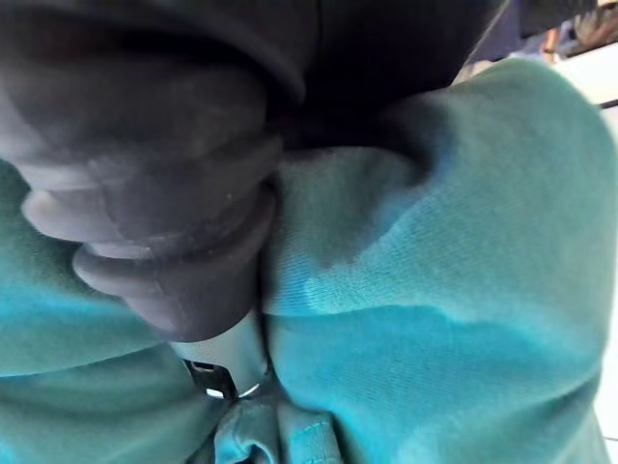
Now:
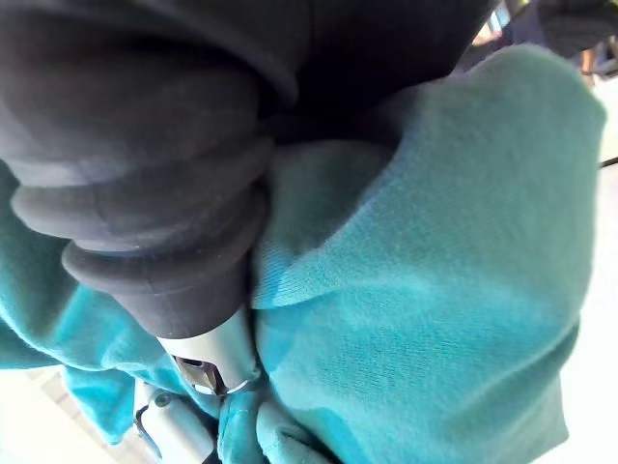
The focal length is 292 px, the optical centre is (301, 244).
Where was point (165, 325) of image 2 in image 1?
on the gripper
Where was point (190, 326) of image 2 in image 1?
on the gripper
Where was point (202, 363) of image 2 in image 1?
on the gripper
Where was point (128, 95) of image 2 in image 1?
on the gripper
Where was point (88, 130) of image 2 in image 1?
on the gripper
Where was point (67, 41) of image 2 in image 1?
on the gripper
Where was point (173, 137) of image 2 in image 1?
on the gripper
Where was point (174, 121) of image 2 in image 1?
on the gripper
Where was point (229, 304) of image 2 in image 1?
on the gripper
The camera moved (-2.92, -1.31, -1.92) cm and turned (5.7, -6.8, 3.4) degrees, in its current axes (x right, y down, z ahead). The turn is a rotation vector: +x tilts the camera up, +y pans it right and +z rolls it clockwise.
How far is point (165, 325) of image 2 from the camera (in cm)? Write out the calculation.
Same point in image 1: it moves with the camera, so can't triangulate
Estimated depth: about 6.2 cm
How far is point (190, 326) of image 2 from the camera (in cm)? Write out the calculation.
Same point in image 1: it moves with the camera, so can't triangulate
Estimated depth: about 6.3 cm
